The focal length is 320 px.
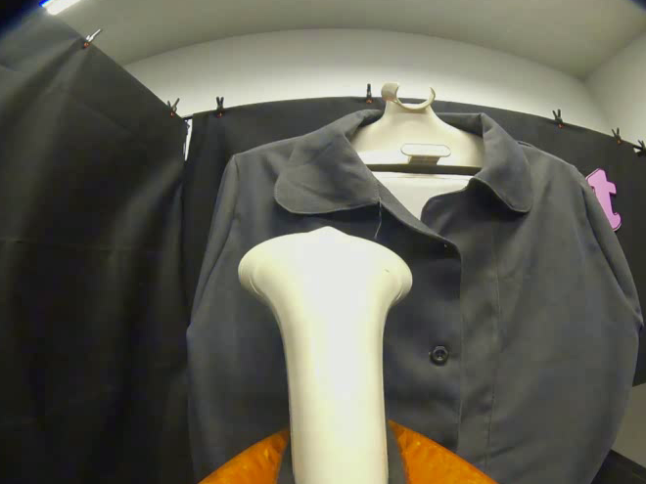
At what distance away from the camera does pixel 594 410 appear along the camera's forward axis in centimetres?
19.1

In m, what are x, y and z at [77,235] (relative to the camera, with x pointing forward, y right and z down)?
(0.608, -0.588, -0.052)

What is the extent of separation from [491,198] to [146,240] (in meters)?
0.929

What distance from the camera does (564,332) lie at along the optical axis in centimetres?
22.8

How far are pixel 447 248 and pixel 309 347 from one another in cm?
17.9

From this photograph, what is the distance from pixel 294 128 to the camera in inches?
45.22

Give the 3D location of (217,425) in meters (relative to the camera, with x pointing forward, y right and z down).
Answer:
(0.200, -0.086, 0.159)

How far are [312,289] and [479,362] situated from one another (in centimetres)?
18.5

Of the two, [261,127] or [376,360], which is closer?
[376,360]

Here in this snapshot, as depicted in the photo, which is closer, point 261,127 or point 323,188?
point 323,188

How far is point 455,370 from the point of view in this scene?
8.76 inches

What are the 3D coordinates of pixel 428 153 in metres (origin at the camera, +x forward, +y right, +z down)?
(0.305, 0.104, -0.108)

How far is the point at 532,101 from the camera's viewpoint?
161.2 cm

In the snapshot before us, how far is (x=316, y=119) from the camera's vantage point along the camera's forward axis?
3.777 ft

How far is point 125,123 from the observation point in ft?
2.669

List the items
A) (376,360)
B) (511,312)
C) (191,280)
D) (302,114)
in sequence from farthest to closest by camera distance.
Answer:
(302,114), (191,280), (511,312), (376,360)

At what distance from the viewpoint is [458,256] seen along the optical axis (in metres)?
0.251

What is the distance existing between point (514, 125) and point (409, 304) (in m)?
1.275

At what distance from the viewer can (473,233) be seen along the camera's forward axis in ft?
0.872

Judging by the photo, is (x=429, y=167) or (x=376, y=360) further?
(x=429, y=167)

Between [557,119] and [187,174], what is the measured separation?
1633mm

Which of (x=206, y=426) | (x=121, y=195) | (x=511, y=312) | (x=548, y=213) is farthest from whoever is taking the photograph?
(x=121, y=195)

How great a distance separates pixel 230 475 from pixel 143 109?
1213mm
